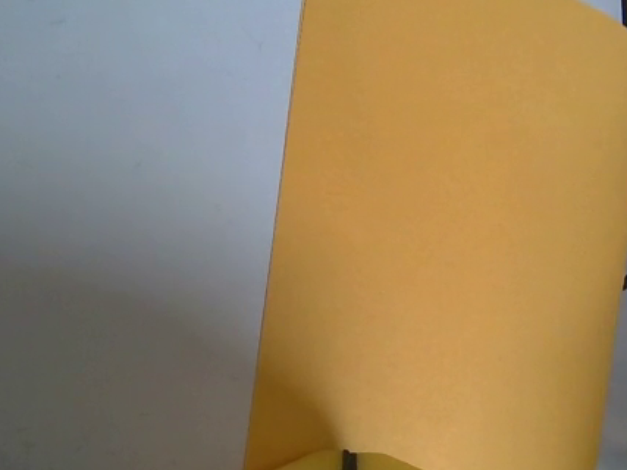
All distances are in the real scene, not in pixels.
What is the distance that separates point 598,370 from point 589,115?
6.7 cm

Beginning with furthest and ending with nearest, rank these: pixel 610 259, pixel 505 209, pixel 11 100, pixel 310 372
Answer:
pixel 610 259
pixel 505 209
pixel 310 372
pixel 11 100

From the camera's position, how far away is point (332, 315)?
92mm

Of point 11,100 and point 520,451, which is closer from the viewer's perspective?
point 11,100

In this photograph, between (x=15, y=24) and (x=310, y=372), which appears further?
(x=310, y=372)

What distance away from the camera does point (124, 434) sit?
72 millimetres

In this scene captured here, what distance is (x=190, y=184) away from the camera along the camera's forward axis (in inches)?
3.02

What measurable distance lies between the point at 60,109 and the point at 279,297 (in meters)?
0.038

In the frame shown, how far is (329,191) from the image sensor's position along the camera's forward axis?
0.091 meters

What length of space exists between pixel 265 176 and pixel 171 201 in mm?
15

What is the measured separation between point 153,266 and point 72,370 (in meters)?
0.015

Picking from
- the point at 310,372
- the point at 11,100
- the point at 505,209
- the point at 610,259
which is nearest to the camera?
the point at 11,100

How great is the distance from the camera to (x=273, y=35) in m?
0.084

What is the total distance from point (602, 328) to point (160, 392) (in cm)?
12.3

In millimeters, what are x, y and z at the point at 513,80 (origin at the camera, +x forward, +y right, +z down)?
(119, 41, -32)

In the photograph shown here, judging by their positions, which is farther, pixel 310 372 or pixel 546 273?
pixel 546 273

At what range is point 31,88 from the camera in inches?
2.56

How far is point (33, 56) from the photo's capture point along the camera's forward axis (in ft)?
0.214

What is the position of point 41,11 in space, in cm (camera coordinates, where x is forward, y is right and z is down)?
(6.6, -2.9, -2.4)

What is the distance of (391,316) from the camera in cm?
10.0

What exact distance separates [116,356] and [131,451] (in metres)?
0.013

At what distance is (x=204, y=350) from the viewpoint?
3.10 inches

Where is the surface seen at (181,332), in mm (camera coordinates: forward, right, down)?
(77, -17, 13)
